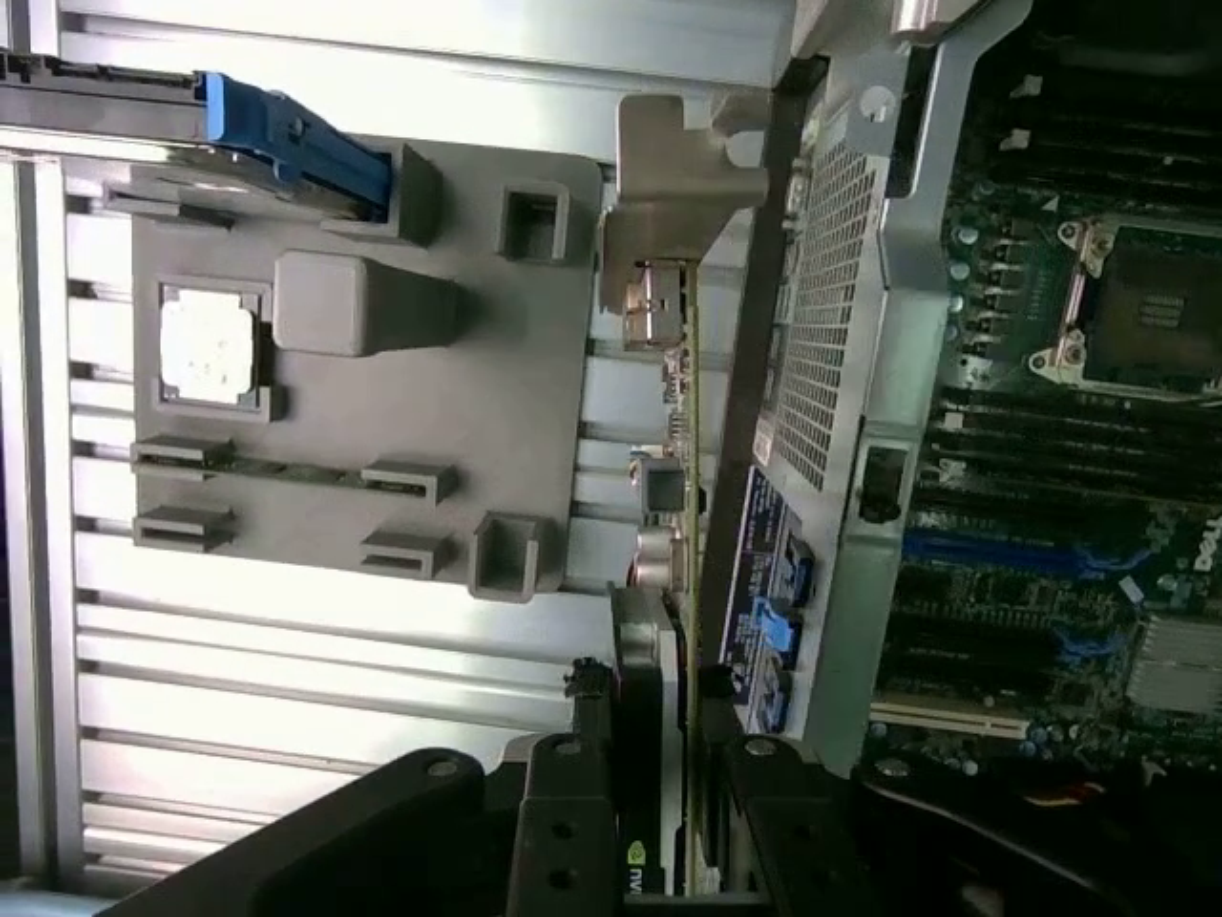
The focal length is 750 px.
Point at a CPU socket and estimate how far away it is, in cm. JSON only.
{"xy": [1138, 335], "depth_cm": 32.6}
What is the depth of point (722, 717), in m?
0.13
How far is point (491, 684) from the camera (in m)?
0.40
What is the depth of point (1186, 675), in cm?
35.2
